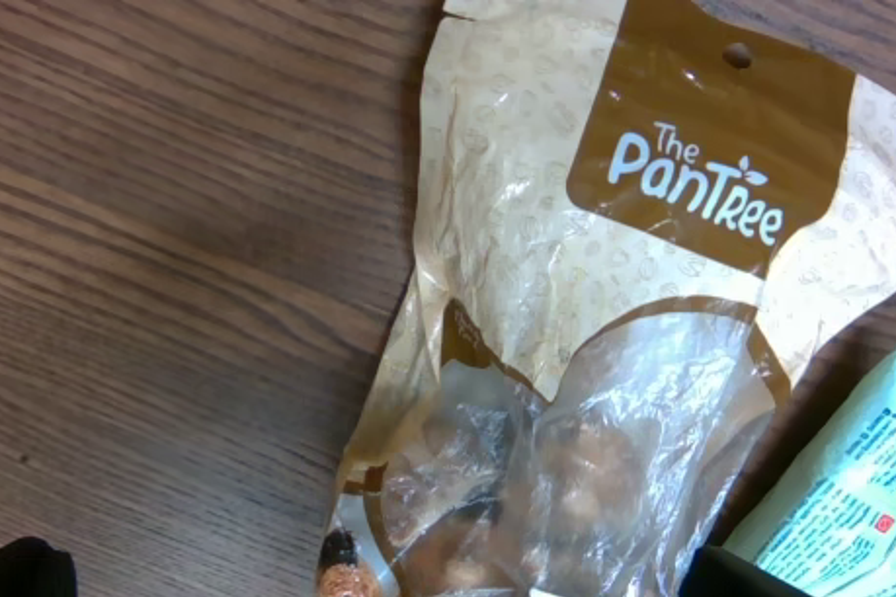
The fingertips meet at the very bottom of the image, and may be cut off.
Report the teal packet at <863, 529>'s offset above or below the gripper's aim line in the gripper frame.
The up/down move of the end effector in its own frame that lines it up with the teal packet at <863, 529> is 5.7 cm down.
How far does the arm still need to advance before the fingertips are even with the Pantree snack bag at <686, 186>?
The Pantree snack bag at <686, 186> lies ahead of the gripper tips, along the gripper axis, by 8.9 cm.
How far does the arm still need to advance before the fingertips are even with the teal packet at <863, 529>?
The teal packet at <863, 529> lies ahead of the gripper tips, along the gripper axis, by 7.4 cm.
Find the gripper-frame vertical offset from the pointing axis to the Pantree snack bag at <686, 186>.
The gripper's vertical error to the Pantree snack bag at <686, 186>, expressed in its own frame, is 4.0 cm up.
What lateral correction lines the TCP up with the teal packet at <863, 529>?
Compared with the fingertips, the teal packet at <863, 529> sits off to the side by 14.9 cm to the right.
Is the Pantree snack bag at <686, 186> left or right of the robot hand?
Measured against the claw, the Pantree snack bag at <686, 186> lies right.
